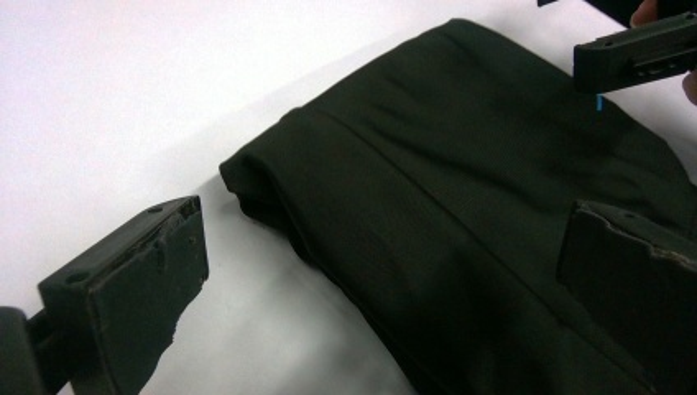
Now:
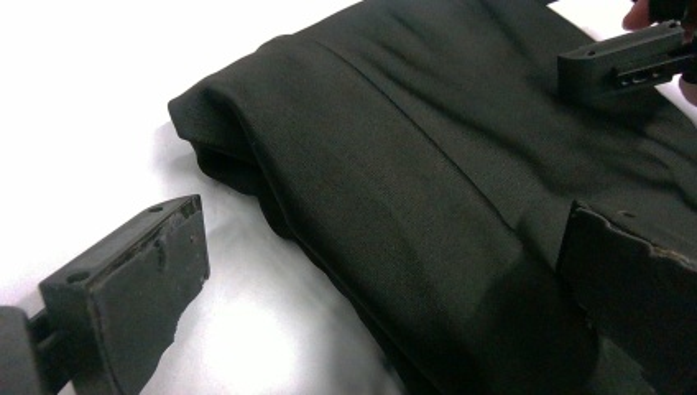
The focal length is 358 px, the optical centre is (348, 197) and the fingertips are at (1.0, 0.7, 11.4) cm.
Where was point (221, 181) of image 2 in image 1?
[258, 220]
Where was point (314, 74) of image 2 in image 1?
[322, 139]
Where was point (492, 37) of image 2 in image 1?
[476, 83]
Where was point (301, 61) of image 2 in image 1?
[312, 129]
